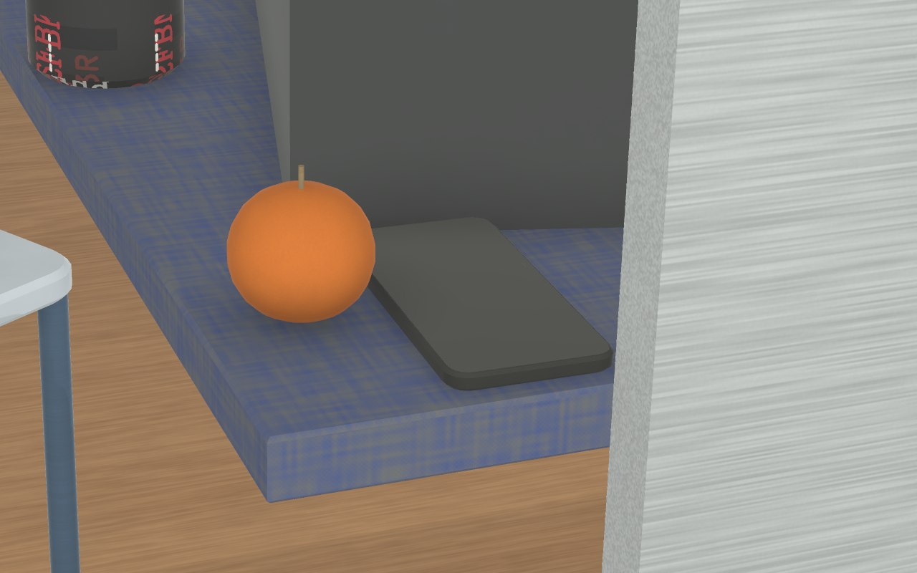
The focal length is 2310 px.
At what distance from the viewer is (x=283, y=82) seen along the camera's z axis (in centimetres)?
110.9

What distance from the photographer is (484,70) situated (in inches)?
41.80

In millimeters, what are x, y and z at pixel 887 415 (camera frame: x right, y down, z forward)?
(104, 31, 562)

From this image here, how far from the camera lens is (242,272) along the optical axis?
3.194ft

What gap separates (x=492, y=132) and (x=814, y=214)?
0.55 metres

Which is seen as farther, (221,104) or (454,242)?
(221,104)

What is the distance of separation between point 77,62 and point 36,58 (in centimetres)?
3.0

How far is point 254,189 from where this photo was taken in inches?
44.63

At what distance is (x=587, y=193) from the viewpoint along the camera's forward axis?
1.09 metres

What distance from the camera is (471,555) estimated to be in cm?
250.9

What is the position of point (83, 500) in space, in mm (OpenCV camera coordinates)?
(-422, 240, 2592)

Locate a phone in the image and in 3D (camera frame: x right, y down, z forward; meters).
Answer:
[480,306], at (0.009, 0.009, 0.997)

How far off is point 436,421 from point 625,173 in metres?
0.22

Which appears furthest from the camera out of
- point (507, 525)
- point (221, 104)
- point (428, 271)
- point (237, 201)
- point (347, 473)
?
point (507, 525)

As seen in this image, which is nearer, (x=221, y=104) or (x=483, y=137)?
(x=483, y=137)

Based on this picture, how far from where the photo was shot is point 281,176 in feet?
3.76

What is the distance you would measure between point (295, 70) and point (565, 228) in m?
0.15

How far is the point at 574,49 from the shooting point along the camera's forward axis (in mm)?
1063
